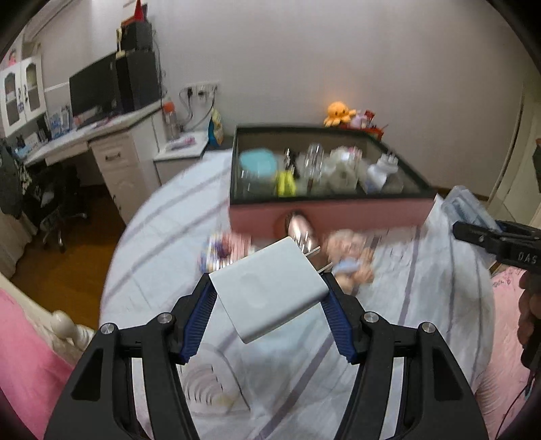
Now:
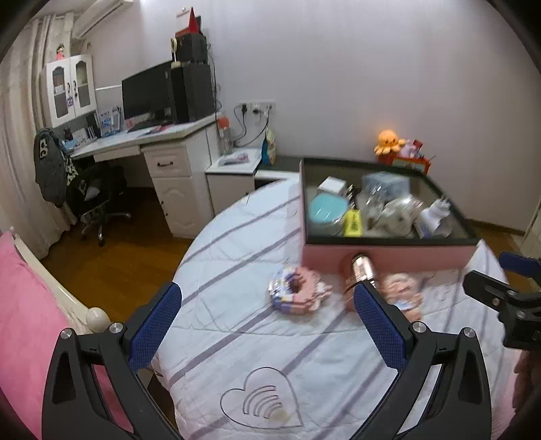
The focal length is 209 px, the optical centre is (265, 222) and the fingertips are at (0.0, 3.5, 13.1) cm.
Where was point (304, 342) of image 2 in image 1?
[239, 314]
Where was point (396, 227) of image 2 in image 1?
[340, 186]
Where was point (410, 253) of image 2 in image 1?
[354, 209]
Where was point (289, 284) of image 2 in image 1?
[217, 250]
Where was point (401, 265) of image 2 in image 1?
[346, 223]
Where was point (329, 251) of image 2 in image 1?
[259, 212]
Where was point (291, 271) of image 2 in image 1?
[219, 237]
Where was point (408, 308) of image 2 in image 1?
[357, 265]
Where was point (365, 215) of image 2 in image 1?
[305, 176]
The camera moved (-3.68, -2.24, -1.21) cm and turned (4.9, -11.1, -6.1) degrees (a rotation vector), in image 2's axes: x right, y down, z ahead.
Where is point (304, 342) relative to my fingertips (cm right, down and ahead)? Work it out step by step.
Same point in image 1: (239, 314)
Lens distortion: too large to triangulate
Depth ≈ 17.4 cm
Right of the camera ≈ 3.7 cm
Down from the camera ≈ 11.5 cm
Offset = (right, down, depth) - fingertips = (3.7, 11.5, 17.4) - (0.0, 3.5, 13.1) = (3.7, 8.0, 4.3) cm
Would the fingertips close on that exact spot? no
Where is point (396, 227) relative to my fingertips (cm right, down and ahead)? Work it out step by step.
Same point in image 1: (340, 186)
Lens distortion: too large to triangulate
Depth ≈ 27.0 cm
Right of the camera ≈ 19.8 cm
Down from the camera ≈ 0.8 cm
Offset = (right, down, depth) - fingertips = (19.8, 0.8, 27.0) - (0.0, 3.5, 13.1) = (19.8, -2.7, 13.9) cm
Would the fingertips close on that exact spot? no
